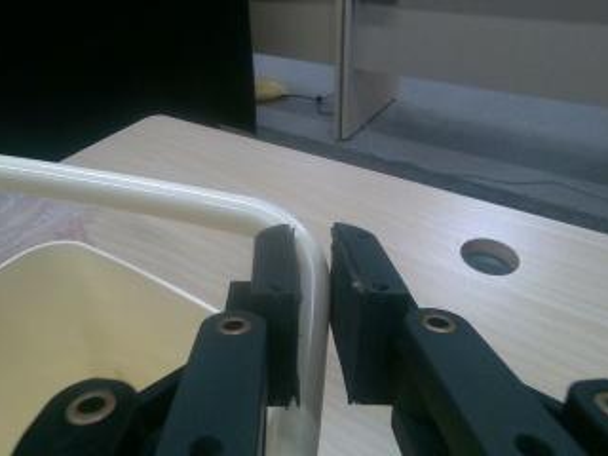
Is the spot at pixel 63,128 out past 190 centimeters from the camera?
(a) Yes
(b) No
b

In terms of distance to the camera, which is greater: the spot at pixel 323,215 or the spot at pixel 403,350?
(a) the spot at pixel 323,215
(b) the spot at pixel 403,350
a

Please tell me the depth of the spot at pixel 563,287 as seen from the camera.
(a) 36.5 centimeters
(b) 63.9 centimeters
a

